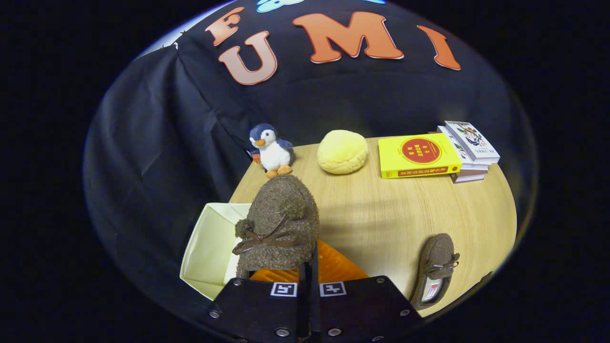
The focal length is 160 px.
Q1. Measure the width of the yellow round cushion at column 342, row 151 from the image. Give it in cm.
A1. 16.1cm, roughly.

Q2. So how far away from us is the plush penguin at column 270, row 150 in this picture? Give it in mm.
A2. Approximately 557mm.

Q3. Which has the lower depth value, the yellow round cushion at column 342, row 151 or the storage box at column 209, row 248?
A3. The storage box, by the look of it.

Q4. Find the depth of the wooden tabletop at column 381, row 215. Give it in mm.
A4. Somewhere near 372mm.

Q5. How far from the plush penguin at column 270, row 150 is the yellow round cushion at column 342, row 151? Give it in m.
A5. Close to 0.267m.

